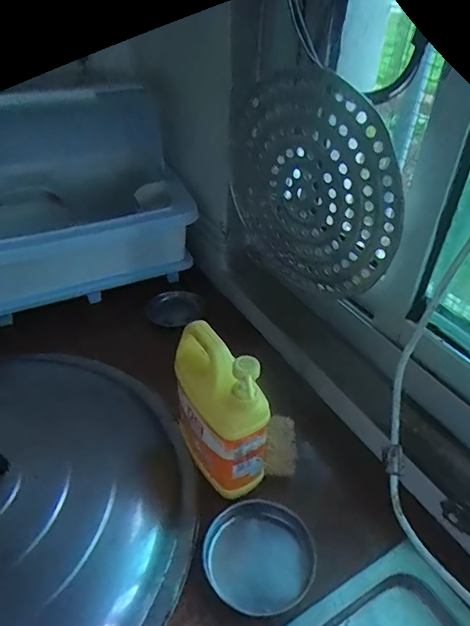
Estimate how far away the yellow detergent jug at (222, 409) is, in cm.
59.2
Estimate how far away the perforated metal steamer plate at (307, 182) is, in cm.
62.1
